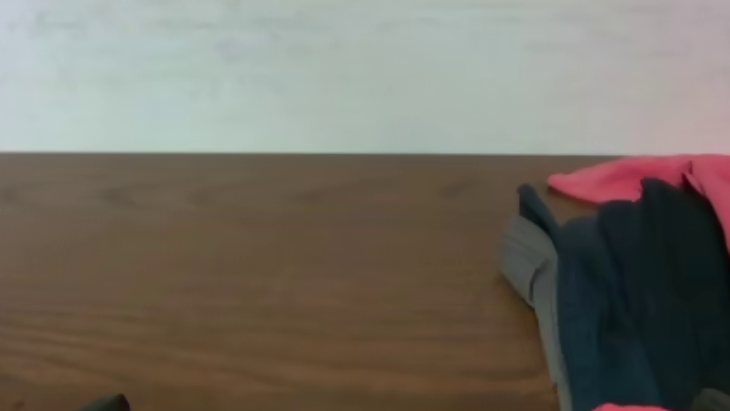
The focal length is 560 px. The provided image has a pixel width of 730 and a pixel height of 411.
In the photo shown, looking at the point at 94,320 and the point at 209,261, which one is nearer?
the point at 94,320

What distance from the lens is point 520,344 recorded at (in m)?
0.342

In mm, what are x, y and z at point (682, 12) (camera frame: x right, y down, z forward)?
(290, -176, 497)

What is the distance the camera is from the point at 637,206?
0.429m

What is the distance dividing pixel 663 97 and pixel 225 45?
43.7 cm

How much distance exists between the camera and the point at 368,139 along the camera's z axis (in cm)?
60.4

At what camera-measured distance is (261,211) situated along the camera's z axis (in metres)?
0.517

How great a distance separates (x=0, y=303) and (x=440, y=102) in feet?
1.352

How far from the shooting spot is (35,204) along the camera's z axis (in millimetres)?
551

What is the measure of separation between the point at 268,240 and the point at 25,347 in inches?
7.18

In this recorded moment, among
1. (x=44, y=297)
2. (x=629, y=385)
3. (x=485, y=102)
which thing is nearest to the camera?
(x=629, y=385)

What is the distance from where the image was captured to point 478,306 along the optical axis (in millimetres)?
378

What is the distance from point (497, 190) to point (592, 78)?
14.7 centimetres

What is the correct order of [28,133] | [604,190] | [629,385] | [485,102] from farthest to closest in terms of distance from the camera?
[28,133] > [485,102] > [604,190] > [629,385]

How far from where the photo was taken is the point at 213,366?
344mm

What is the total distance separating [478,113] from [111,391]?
0.411 metres

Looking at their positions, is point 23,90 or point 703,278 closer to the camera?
point 703,278

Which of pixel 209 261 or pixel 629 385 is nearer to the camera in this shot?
pixel 629 385

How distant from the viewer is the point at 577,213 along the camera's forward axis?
47.8cm

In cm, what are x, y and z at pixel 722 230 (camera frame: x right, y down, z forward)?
(25.2, 1.7, 37.5)

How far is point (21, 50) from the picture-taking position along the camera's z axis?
2.008 feet

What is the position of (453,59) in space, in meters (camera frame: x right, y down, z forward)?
(0.087, -0.142, 0.549)

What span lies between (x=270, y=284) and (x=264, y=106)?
0.249 metres
